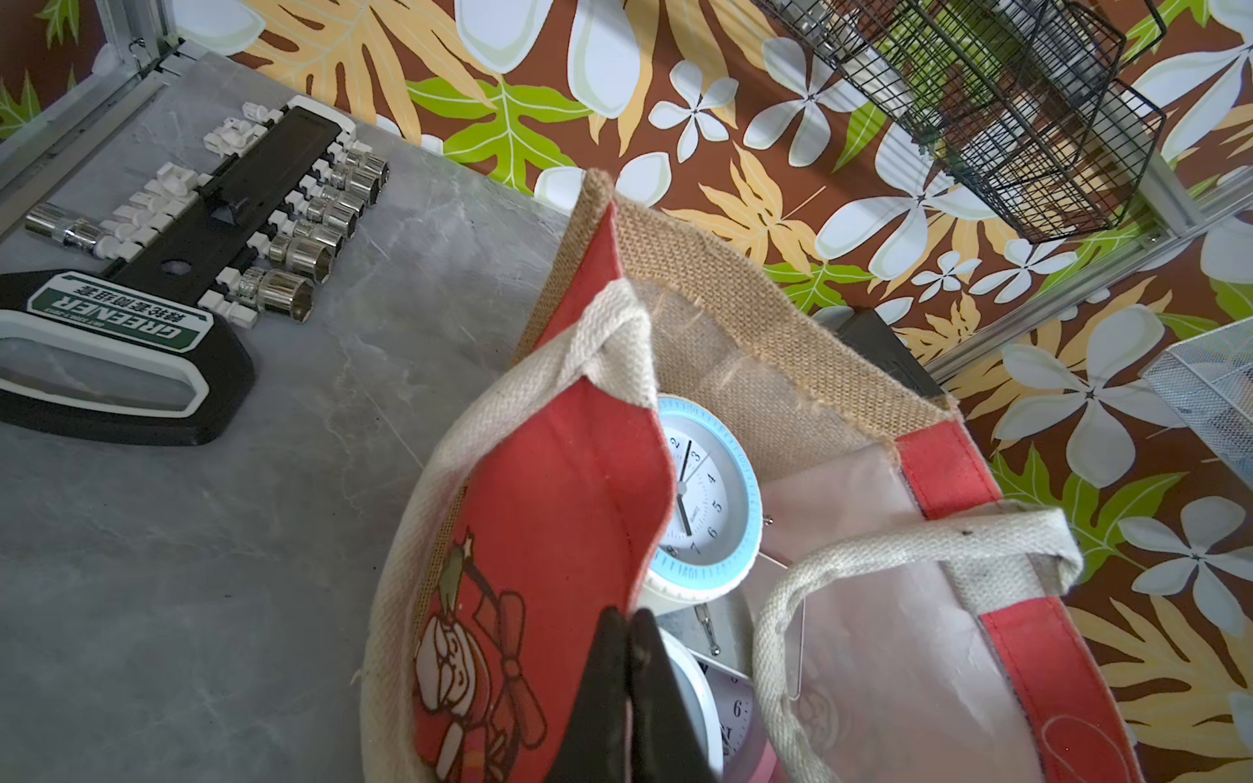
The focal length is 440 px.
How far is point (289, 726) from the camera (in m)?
0.21
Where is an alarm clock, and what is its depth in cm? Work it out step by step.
Position in the image: (711, 542)
Endpoints: (696, 604), (715, 416)
Size in pixels = sqrt((715 - 696)^2 + (604 - 416)^2) = 189 px
True size: about 7.6 cm
Depth = focal length * true size / size in pixels = 440 * 7.6 / 189 = 17.7 cm
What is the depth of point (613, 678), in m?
0.07
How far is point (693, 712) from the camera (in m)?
0.17
